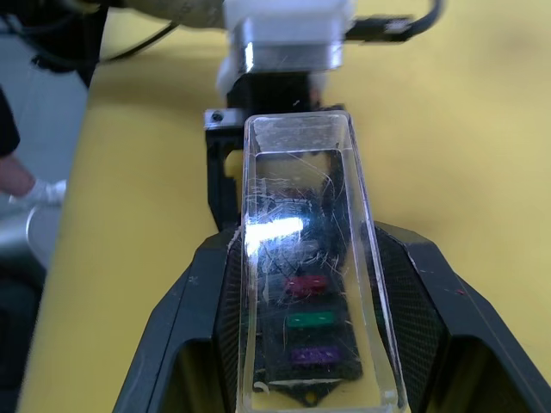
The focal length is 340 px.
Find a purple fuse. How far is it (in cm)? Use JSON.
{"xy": [306, 356], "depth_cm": 8.4}
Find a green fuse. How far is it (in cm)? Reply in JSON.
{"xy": [299, 320], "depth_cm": 8.7}
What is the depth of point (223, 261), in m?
0.073
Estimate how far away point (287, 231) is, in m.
0.100
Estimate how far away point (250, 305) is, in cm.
8.9
